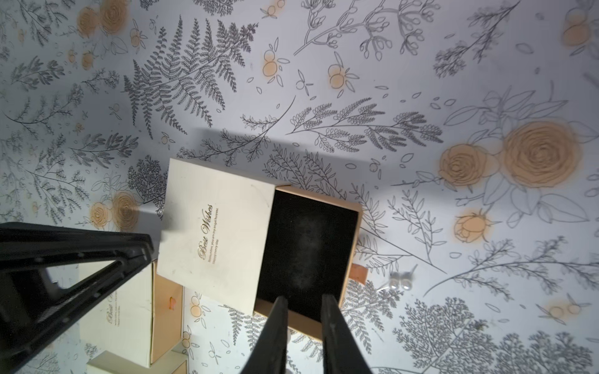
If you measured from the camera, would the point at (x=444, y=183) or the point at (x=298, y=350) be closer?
Should be the point at (x=444, y=183).

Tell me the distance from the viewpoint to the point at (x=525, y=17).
5.0 inches from the camera.

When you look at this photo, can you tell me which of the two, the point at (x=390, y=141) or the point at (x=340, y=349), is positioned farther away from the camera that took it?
The point at (x=390, y=141) is further.

